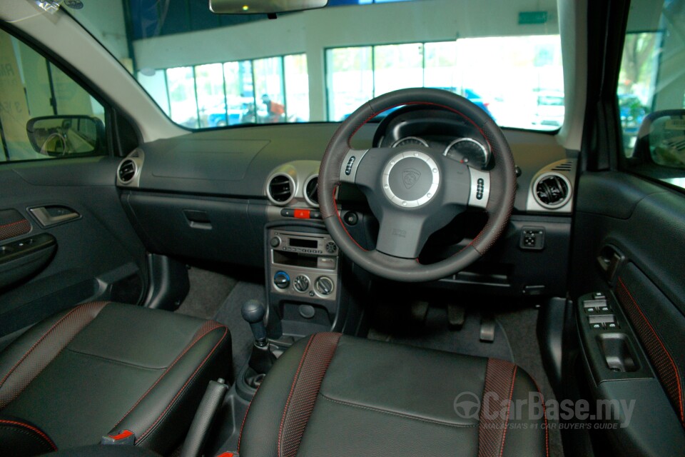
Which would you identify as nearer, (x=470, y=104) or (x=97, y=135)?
(x=470, y=104)

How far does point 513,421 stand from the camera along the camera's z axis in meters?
1.09

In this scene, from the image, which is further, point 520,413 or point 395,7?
point 395,7

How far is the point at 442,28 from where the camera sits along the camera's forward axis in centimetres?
250

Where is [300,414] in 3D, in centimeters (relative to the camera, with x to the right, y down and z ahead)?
(-11, 48, 114)

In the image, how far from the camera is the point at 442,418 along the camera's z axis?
112cm

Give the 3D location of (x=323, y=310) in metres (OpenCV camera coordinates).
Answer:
(-0.09, 0.39, 2.09)

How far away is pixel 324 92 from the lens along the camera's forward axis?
2.74m

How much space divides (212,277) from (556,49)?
2.26 meters

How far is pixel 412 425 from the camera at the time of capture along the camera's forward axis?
3.65 ft

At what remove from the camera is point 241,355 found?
2.37 metres

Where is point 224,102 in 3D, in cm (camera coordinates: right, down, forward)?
(-78, -83, 291)

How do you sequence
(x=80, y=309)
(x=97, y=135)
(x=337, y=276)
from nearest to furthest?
(x=80, y=309) < (x=337, y=276) < (x=97, y=135)

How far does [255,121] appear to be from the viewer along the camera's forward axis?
2.74m

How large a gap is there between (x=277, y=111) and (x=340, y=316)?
5.05ft

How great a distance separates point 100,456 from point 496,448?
83 cm

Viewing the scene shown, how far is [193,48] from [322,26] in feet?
7.07

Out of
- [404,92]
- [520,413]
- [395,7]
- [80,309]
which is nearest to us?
[520,413]

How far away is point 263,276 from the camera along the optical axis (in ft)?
9.14

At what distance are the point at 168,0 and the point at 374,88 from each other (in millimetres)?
1239

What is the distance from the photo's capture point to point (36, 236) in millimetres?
1970

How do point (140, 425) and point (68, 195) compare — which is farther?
point (68, 195)

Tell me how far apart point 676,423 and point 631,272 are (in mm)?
460
